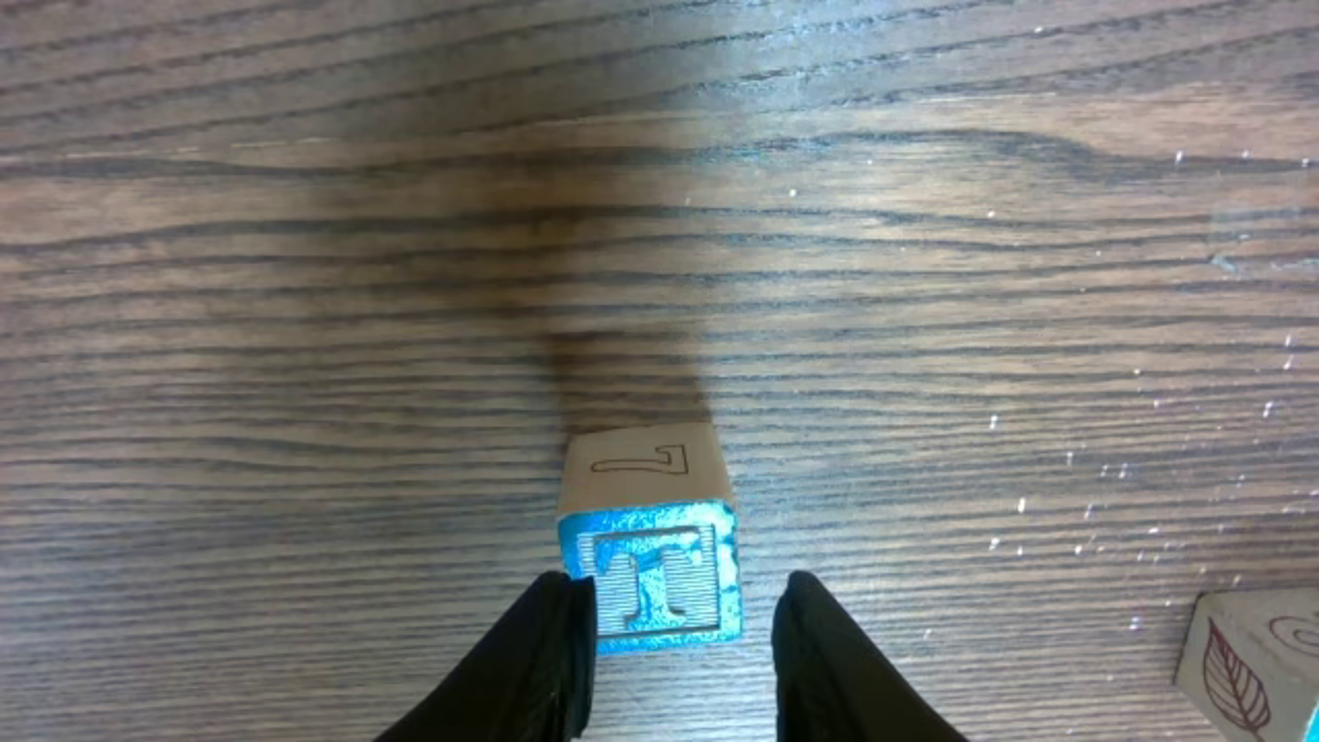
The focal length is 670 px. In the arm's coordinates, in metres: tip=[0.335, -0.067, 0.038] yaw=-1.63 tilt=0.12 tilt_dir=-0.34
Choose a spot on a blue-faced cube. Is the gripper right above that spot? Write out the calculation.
Blue-faced cube: pixel (648, 516)
Spot straight below the gripper: (654, 563)
Offset right in the picture ≈ -0.001 m
Offset up in the picture ≈ 0.007 m
Picture right, in the arm's axes = (cos(yaw), sin(yaw)) = (cos(-1.63), sin(-1.63)) = (-0.059, -0.998)
Picture up, in the arm's axes = (-sin(yaw), cos(yaw)) = (0.998, -0.059)
Move = offset right × picture right + offset up × picture up = -0.001 × (-0.059, -0.998) + 0.007 × (0.998, -0.059) = (0.007, 0.001) m
Target = tip + move = (0.335, -0.067) + (0.007, 0.001) = (0.342, -0.066) m
Length of the move = √(0.007² + 0.001²) = 0.007 m
Lined up (within 0.02 m)? 0.007 < 0.02, so yes
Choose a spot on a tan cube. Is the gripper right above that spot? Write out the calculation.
Tan cube: pixel (1247, 672)
Spot straight below the gripper: (654, 563)
Offset right in the picture ≈ 0.131 m
Offset up in the picture ≈ -0.044 m
Picture right, in the arm's axes = (cos(yaw), sin(yaw)) = (cos(-1.63), sin(-1.63)) = (-0.059, -0.998)
Picture up, in the arm's axes = (-sin(yaw), cos(yaw)) = (0.998, -0.059)
Move = offset right × picture right + offset up × picture up = 0.131 × (-0.059, -0.998) + (-0.044) × (0.998, -0.059) = (-0.052, -0.128) m
Target = tip + move = (0.335, -0.067) + (-0.052, -0.128) = (0.283, -0.195) m
Length of the move = √((-0.052)² + (-0.128)²) = 0.138 m
Lined up (within 0.02 m)? 0.138 ≥ 0.02, so no
